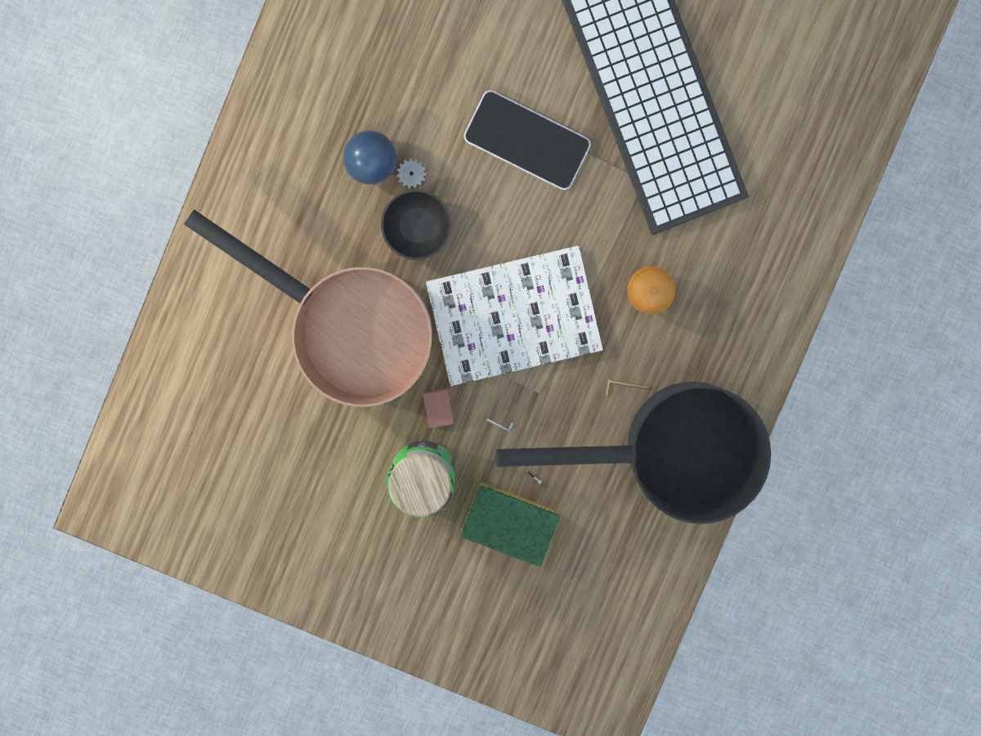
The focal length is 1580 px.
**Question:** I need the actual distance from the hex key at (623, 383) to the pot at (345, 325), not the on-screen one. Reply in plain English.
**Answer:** Just about 0.36 m.

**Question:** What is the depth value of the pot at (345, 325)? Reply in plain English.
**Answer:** Looks like 2.00 m.

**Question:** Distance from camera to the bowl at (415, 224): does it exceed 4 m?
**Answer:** no

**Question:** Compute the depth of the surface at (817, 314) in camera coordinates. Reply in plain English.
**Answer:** The surface at (817, 314) sits about 2.01 m away.

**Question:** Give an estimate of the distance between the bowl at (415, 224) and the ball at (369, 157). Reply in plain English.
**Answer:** 0.11 m

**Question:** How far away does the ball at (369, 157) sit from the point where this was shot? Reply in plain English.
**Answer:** 1.93 m, roughly.

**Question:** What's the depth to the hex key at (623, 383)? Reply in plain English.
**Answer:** Looks like 2.01 m.

